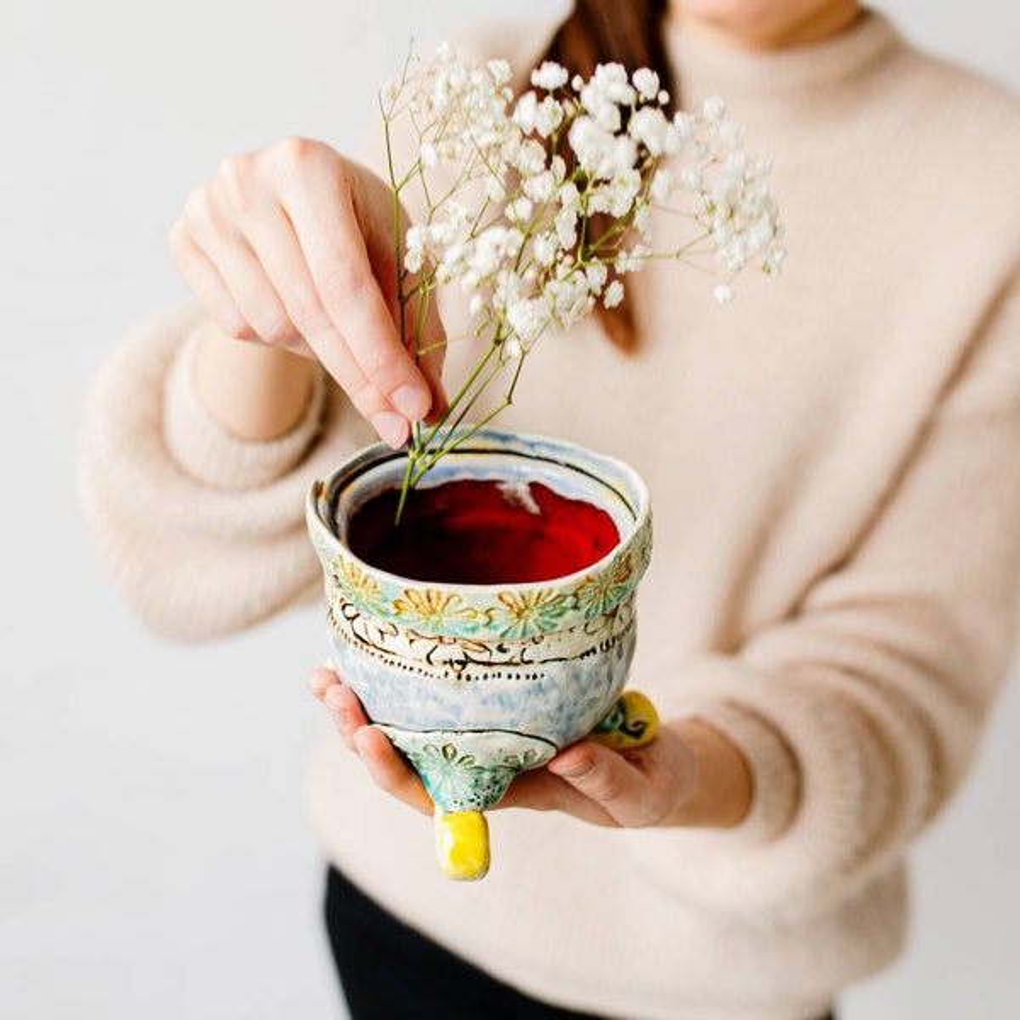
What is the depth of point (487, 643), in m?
0.505
